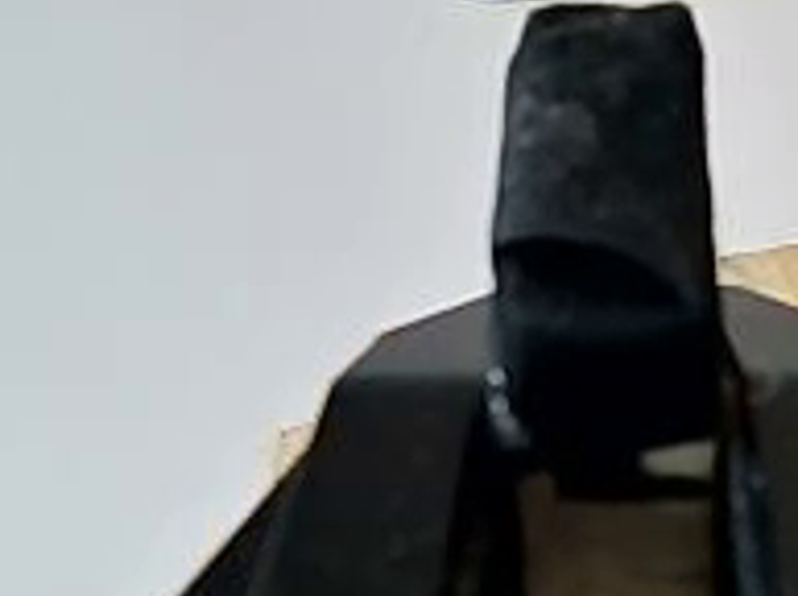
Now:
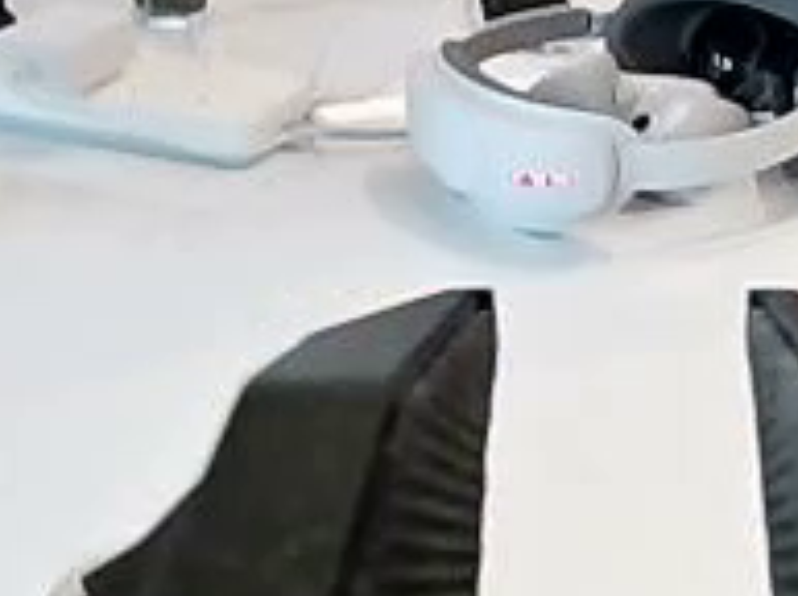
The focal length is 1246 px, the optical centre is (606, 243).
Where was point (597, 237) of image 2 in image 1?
out of view
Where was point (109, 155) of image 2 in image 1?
out of view
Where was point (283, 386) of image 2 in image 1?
on the gripper
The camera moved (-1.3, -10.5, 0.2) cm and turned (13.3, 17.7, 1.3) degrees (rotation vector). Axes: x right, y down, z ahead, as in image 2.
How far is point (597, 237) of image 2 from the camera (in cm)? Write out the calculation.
Same point in image 1: out of view, so can't triangulate
Depth by eye ≈ 63.2 cm
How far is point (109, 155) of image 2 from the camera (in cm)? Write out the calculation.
Same point in image 1: out of view, so can't triangulate
Depth by eye ≈ 66.7 cm
